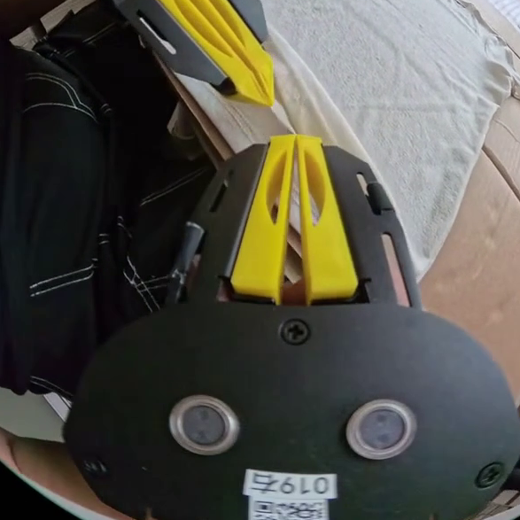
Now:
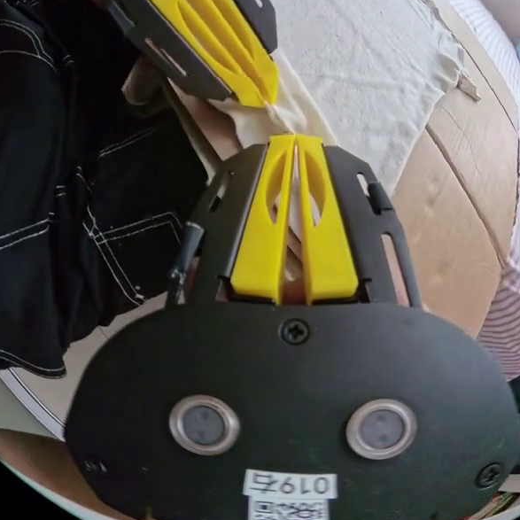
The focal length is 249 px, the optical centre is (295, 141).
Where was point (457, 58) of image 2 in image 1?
[507, 63]
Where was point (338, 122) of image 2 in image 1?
[388, 157]
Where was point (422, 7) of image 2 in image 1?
[463, 12]
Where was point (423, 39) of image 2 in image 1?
[469, 47]
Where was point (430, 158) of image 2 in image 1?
[490, 182]
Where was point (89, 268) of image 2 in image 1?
[133, 314]
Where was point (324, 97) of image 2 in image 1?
[371, 132]
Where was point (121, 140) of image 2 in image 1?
[162, 189]
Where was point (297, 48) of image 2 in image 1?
[336, 78]
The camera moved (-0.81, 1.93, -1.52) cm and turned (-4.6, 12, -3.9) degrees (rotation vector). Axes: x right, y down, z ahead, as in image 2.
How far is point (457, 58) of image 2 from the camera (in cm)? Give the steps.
In image 1: (507, 63)
Lens distortion: too large to triangulate
Estimated depth ≈ 53.6 cm
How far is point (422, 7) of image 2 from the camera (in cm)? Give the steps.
In image 1: (463, 12)
Lens distortion: too large to triangulate
Estimated depth ≈ 56.8 cm
